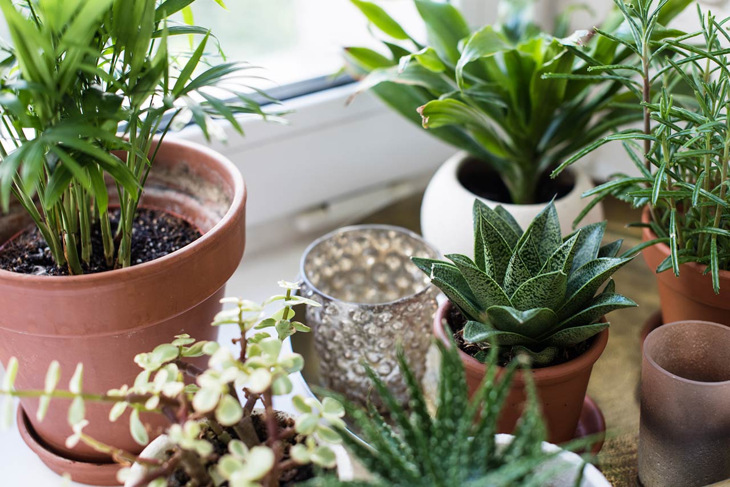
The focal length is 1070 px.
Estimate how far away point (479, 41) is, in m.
0.652
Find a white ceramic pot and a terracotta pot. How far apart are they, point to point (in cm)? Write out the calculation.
White ceramic pot: at (460, 205), depth ≈ 71.6 cm
Terracotta pot: at (546, 381), depth ≈ 57.5 cm
Offset in the image plane ≈ 10.5 cm
Depth offset = 71.6 - 57.5 = 14.1 cm
Total distance = sqrt(offset in the image plane^2 + depth offset^2) = sqrt(10.5^2 + 14.1^2) = 17.6 cm
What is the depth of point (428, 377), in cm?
71.0
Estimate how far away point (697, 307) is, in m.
0.641
